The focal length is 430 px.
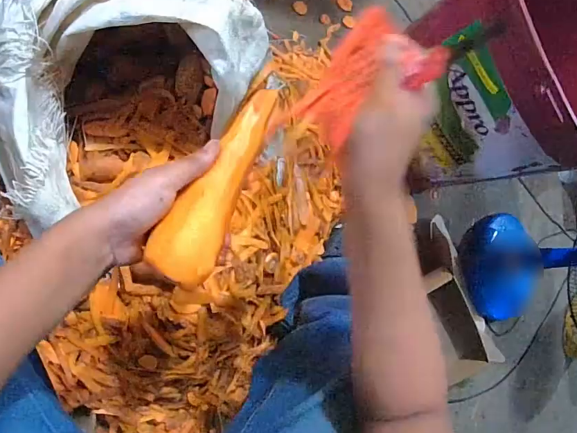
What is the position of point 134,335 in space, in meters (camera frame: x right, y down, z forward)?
(-0.213, 0.173, 0.566)

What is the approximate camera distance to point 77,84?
2.165ft

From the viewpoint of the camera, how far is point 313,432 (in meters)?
0.383

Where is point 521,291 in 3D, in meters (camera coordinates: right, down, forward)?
(0.741, 0.226, 1.173)

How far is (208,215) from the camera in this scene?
0.961ft

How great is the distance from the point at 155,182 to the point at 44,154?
1.166 feet

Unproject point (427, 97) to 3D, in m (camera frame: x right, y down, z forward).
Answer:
(0.100, -0.079, 0.279)

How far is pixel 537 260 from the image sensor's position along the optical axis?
122.8 cm

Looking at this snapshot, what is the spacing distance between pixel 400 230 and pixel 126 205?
0.614 ft

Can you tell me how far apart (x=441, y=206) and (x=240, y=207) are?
663mm

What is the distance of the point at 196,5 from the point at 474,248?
0.953m

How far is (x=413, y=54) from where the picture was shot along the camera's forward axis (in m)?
0.283

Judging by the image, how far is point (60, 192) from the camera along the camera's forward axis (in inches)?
20.90

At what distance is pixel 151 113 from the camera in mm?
661

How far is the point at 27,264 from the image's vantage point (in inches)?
9.54

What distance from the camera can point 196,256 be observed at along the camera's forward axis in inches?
11.34
